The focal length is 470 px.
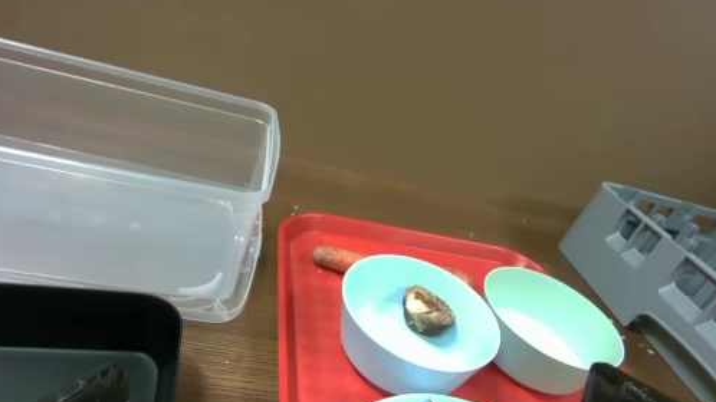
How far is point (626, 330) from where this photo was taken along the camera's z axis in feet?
1.577

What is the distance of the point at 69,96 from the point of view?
0.405 m

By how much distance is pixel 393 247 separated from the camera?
48.0 centimetres

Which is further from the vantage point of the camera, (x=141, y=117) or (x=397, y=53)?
(x=397, y=53)

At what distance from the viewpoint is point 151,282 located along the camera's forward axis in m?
0.311

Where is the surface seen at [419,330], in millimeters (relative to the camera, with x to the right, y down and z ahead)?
(48, 101, 358)

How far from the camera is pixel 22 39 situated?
1.705 ft

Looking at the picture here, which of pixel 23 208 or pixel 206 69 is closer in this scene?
pixel 23 208

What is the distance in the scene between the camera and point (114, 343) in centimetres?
27.5

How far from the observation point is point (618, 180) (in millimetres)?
674

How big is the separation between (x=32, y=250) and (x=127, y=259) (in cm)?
5.5

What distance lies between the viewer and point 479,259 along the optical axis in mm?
513

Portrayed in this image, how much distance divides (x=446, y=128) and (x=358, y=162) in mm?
123

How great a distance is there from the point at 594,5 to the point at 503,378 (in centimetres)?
44.8

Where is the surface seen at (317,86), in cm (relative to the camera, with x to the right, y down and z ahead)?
(-4.9, -13.8, 57.2)

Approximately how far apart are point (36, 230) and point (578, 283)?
528 millimetres

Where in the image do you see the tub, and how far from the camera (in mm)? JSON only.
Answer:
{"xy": [86, 178], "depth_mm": 263}

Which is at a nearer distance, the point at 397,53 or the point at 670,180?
the point at 397,53
